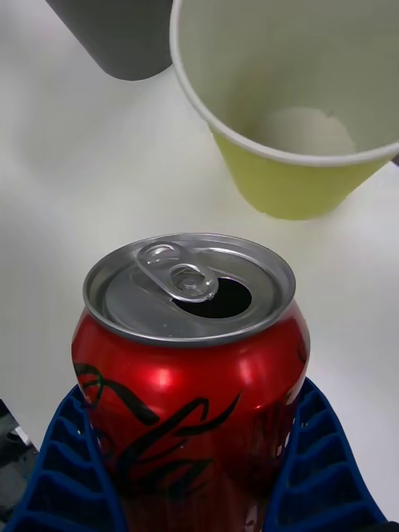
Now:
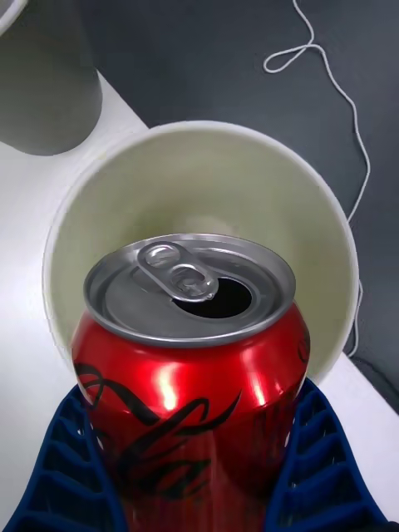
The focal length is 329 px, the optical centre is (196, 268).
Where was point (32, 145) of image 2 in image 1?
[134, 63]
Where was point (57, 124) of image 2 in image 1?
[157, 30]
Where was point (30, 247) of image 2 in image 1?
[130, 164]
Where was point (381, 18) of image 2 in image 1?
out of view
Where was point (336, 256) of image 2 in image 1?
out of view
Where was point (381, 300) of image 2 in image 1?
out of view
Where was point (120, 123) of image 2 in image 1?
hidden
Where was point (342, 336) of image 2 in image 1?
out of view
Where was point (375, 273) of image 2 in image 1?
out of view
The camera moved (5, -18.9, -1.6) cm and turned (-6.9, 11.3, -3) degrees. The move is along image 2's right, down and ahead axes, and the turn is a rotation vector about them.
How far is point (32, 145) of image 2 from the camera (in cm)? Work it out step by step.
Same point in image 1: (134, 63)
Lens distortion: small
With the camera's turn undone = (134, 63) rotated by (6.9, -11.3, 3) degrees = (68, -17)
Disparity in y = -17 − 145 = -162 px
Pixels from centre = -17 − 268 = -285 px
Depth = (focal length × move down − pixels from centre × move ahead) ÷ disparity = (329 × (-18.9) − (-285) × (-1.6)) ÷ (-162) = (-6218.1 − 456) ÷ (-162) = -6674.1 ÷ (-162) = 41.2 cm
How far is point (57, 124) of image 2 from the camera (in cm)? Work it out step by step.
Same point in image 1: (157, 30)
Lens distortion: too large to triangulate
Estimated depth ≈ 37.0 cm
